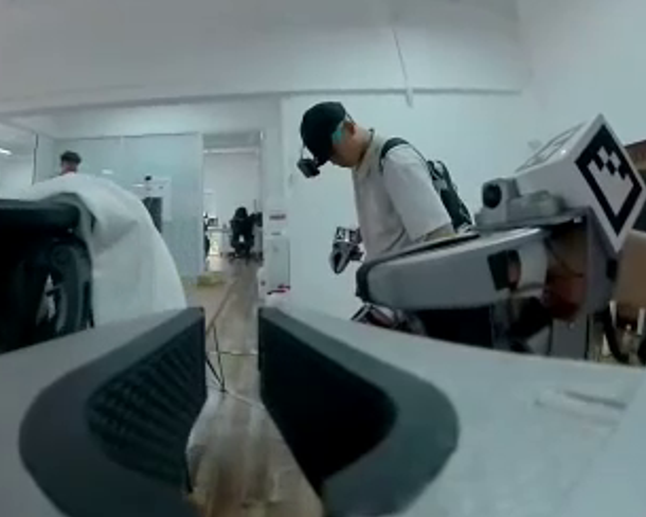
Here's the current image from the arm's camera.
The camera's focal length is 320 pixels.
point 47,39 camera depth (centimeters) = 183.1
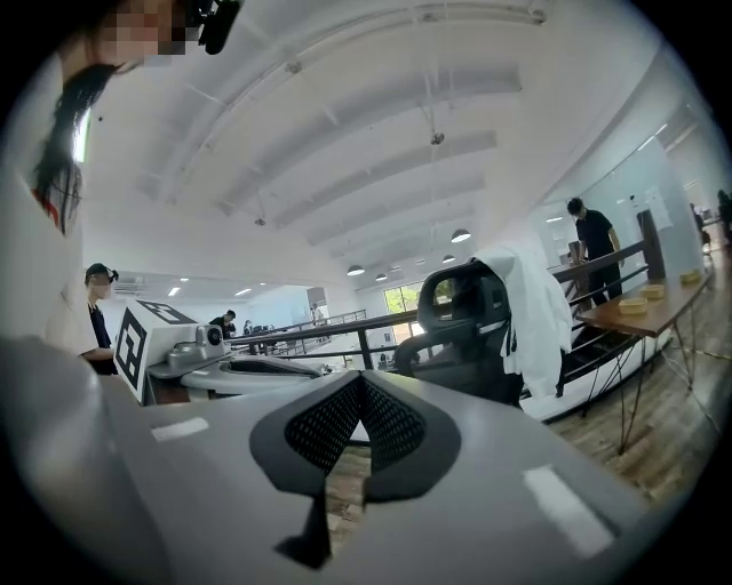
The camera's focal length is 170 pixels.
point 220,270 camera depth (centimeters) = 306.8
